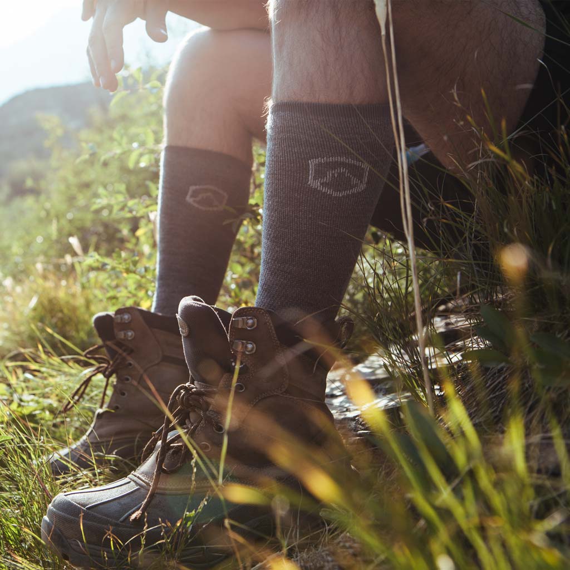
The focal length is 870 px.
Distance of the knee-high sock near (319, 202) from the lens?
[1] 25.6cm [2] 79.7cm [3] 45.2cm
2
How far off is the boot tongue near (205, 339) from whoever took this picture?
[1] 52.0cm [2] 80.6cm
2
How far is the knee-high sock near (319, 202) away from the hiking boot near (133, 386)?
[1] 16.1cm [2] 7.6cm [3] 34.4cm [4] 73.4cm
3
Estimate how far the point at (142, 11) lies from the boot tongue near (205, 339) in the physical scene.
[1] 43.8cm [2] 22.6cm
1
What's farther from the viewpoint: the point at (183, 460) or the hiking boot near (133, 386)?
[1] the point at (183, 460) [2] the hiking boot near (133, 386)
2
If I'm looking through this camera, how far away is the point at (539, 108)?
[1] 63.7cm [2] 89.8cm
2
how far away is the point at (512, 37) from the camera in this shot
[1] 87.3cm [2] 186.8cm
1
